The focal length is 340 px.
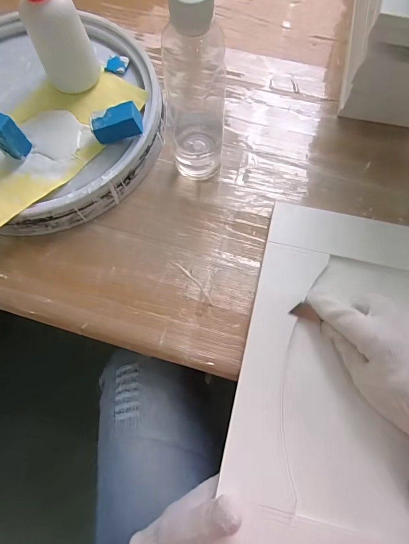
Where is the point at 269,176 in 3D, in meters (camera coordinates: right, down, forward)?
(0.076, -0.113, 0.404)

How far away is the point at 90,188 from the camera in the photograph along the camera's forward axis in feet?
1.179

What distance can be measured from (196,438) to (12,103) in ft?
1.488

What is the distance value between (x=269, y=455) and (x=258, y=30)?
0.520 metres

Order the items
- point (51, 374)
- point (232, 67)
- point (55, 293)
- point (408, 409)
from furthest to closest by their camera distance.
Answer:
point (51, 374) > point (232, 67) > point (55, 293) > point (408, 409)

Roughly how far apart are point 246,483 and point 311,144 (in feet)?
1.206

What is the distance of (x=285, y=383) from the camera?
0.322 metres

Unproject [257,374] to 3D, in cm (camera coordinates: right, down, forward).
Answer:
(4.9, 9.7, 32.5)

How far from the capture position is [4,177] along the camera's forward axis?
0.376m

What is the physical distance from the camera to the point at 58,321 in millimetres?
358

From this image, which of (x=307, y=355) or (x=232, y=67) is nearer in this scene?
(x=307, y=355)

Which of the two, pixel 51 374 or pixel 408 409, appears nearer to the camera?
pixel 408 409

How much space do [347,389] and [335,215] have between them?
175mm

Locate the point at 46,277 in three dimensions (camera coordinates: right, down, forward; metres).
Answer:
(-0.168, 0.006, 0.369)

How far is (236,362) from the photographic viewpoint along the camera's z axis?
337 mm

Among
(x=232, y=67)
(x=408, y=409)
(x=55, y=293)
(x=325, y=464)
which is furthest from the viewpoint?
(x=232, y=67)

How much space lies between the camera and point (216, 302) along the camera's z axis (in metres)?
0.359

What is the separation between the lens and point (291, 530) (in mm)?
284

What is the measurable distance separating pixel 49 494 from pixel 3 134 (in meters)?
1.217

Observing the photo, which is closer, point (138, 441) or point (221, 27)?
point (138, 441)

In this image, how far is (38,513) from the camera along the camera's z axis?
1.106 metres

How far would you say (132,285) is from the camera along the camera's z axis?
0.361m

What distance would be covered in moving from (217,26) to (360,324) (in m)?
0.429
